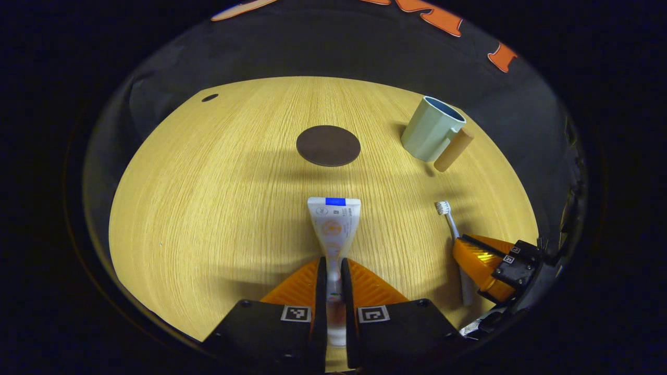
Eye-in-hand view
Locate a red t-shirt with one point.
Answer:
No red t-shirt in view.
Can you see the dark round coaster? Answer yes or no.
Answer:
Yes.
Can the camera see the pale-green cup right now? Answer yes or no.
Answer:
Yes.
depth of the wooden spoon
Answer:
Not in view.
